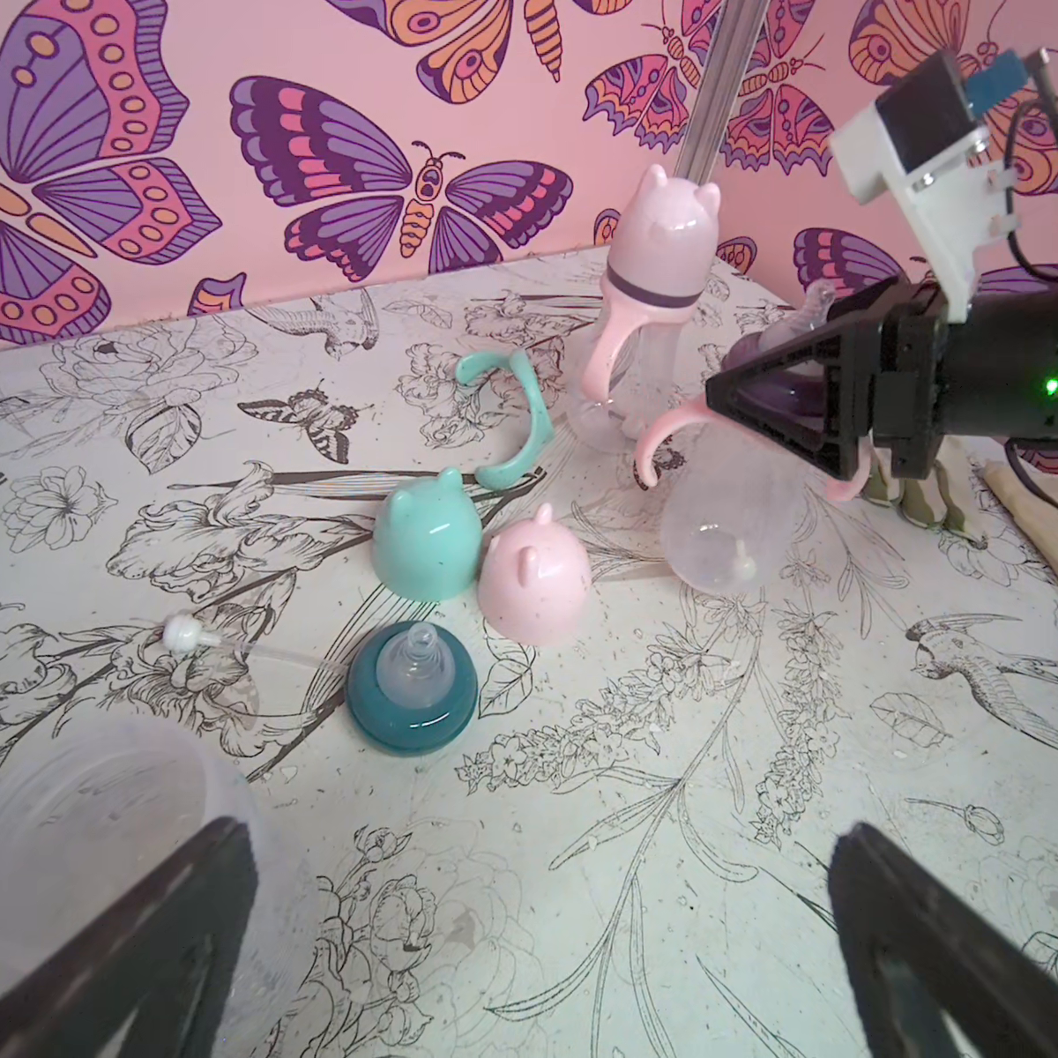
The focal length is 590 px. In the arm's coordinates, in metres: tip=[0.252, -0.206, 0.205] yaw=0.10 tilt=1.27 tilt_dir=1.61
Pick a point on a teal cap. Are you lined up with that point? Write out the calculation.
Teal cap: pixel (428, 541)
Going straight down, the gripper lands at: (456, 1040)
Gap right in the picture ~ -0.041 m
Gap up in the picture ~ 0.201 m
Picture right, in the arm's axes = (cos(yaw), sin(yaw)) = (cos(0.10), sin(0.10)) = (0.995, 0.100)
Picture up, in the arm's axes = (-sin(yaw), cos(yaw)) = (-0.100, 0.995)
Move = gap right * picture right + gap up * picture up = -0.041 * (0.995, 0.100) + 0.201 * (-0.100, 0.995) = (-0.061, 0.196) m
New position = tip + move = (0.252, -0.206) + (-0.061, 0.196) = (0.191, -0.010) m
Distance to move = sqrt((-0.061)**2 + 0.196**2) = 0.205 m
Lined up (within 0.02 m)? 0.205 >= 0.02, so no
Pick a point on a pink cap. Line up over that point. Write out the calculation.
Pink cap: pixel (532, 578)
Going straight down, the gripper lands at: (456, 1040)
Gap right in the picture ~ 0.019 m
Gap up in the picture ~ 0.183 m
Picture right, in the arm's axes = (cos(yaw), sin(yaw)) = (cos(0.10), sin(0.10)) = (0.995, 0.100)
Picture up, in the arm's axes = (-sin(yaw), cos(yaw)) = (-0.100, 0.995)
Move = gap right * picture right + gap up * picture up = 0.019 * (0.995, 0.100) + 0.183 * (-0.100, 0.995) = (0.001, 0.184) m
New position = tip + move = (0.252, -0.206) + (0.001, 0.184) = (0.253, -0.022) m
Distance to move = sqrt(0.001**2 + 0.184**2) = 0.184 m
Lined up before moving (within 0.02 m)? 0.184 >= 0.02, so no
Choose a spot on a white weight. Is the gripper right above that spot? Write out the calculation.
White weight: pixel (180, 632)
Going straight down, the gripper lands at: (456, 1040)
Gap right in the picture ~ -0.156 m
Gap up in the picture ~ 0.146 m
Picture right, in the arm's axes = (cos(yaw), sin(yaw)) = (cos(0.10), sin(0.10)) = (0.995, 0.100)
Picture up, in the arm's axes = (-sin(yaw), cos(yaw)) = (-0.100, 0.995)
Move = gap right * picture right + gap up * picture up = -0.156 * (0.995, 0.100) + 0.146 * (-0.100, 0.995) = (-0.170, 0.130) m
New position = tip + move = (0.252, -0.206) + (-0.170, 0.130) = (0.082, -0.076) m
Distance to move = sqrt((-0.170)**2 + 0.130**2) = 0.214 m
Lined up (within 0.02 m)? 0.214 >= 0.02, so no
